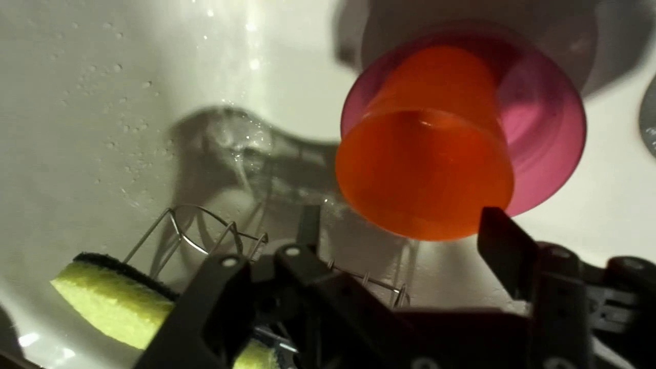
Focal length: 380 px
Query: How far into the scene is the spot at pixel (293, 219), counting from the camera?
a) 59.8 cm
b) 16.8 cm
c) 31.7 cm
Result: c) 31.7 cm
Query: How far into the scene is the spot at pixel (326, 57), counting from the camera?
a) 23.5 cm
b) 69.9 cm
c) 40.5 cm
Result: a) 23.5 cm
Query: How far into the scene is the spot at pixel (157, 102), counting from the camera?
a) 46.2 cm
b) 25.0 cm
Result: b) 25.0 cm
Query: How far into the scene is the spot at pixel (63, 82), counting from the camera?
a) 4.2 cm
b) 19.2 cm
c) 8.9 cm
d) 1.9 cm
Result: b) 19.2 cm
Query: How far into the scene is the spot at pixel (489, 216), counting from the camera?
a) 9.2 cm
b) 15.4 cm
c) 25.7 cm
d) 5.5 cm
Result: b) 15.4 cm
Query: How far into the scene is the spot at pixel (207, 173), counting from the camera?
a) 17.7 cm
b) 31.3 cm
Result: b) 31.3 cm
